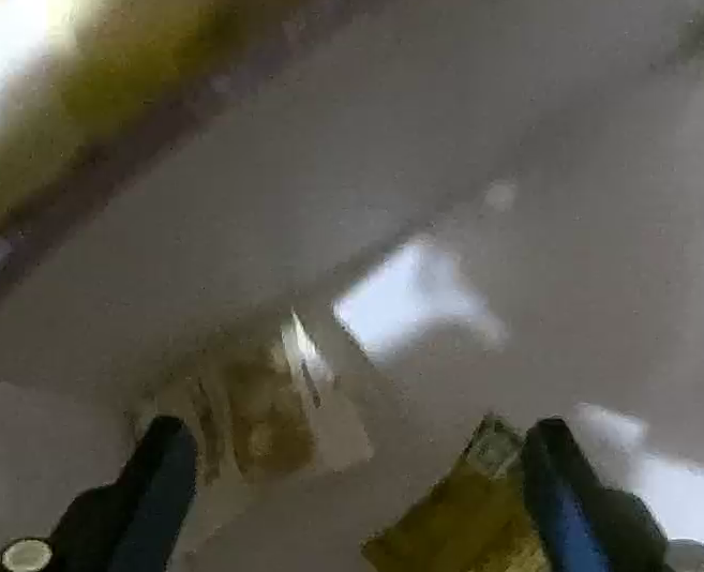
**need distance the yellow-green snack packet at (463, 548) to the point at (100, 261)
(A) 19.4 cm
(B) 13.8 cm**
B

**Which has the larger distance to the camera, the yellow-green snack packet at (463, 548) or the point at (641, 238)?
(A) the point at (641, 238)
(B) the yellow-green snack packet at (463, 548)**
A

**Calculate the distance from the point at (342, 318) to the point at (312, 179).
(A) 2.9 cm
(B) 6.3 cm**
B

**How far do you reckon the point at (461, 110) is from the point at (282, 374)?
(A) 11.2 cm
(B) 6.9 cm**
A

